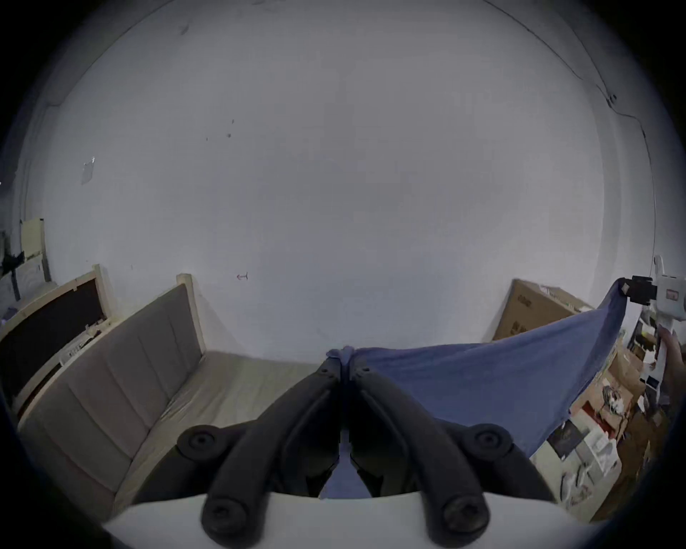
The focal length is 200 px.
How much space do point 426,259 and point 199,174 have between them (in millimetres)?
943

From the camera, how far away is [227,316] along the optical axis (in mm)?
778

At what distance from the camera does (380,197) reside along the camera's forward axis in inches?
26.21

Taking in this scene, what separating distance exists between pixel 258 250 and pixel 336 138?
487mm

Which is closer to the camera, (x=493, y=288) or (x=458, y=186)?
(x=458, y=186)

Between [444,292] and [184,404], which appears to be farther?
[444,292]

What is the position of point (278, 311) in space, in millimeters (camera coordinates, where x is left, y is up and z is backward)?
(259, -144, -779)

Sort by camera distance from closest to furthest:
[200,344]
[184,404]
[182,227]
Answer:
[184,404]
[182,227]
[200,344]

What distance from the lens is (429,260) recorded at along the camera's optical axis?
2.451 feet

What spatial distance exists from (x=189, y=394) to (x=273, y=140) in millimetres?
988

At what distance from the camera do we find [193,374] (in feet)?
2.11

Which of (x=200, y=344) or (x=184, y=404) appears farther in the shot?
(x=200, y=344)

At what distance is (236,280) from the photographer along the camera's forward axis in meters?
0.73

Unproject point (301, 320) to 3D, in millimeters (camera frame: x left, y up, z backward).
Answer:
(168, -181, -795)

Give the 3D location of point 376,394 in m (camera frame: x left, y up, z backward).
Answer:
(-0.013, -0.047, -0.071)

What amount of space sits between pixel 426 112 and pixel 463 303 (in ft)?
2.69

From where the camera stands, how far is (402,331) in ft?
2.75

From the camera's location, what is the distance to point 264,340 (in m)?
0.82

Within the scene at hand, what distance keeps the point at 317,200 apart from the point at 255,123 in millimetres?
383

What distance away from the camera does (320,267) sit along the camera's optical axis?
2.409 feet

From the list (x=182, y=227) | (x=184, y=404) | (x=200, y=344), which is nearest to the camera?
(x=184, y=404)

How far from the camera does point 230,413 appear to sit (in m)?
0.53

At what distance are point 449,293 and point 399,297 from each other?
236 mm
